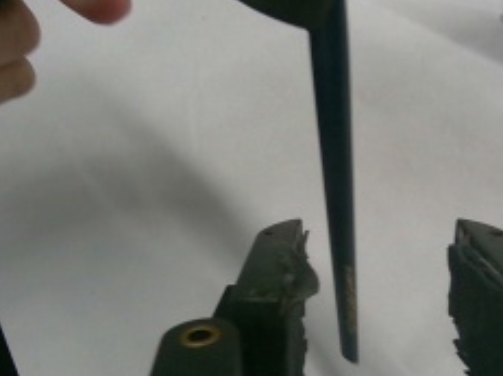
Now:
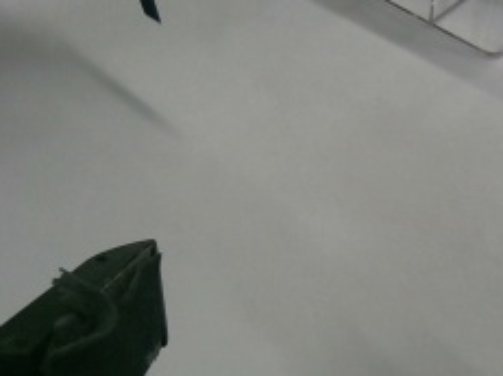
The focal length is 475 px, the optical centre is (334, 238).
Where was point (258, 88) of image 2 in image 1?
[437, 169]
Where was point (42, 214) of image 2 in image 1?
hidden
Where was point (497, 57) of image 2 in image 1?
out of view
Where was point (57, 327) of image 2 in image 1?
on the gripper
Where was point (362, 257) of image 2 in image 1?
out of view
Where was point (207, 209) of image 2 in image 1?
[395, 334]
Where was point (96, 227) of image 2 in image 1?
hidden
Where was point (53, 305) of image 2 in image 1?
on the gripper
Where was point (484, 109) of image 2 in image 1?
out of view
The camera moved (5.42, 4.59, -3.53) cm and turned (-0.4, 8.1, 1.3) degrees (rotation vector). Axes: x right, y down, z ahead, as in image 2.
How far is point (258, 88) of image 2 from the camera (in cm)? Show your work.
In image 1: (437, 169)
Lens distortion: small
Without the rotation = (437, 169) rotated by (0.4, -8.1, -1.3) degrees = (367, 165)
Disparity in x = 367 - 258 = 109 px
Pixels from centre = 367 - 334 = 33 px
Depth = (focal length * move right - pixels from centre * move ahead) / disparity = (475 * 5.42 - 33 * (-3.53)) / 109 = (2574.5 - (-116.49)) / 109 = 2690.99 / 109 = 24.7 cm
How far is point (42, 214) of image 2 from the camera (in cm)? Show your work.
In image 1: hidden, so can't triangulate
Depth by eye ≈ 21.3 cm
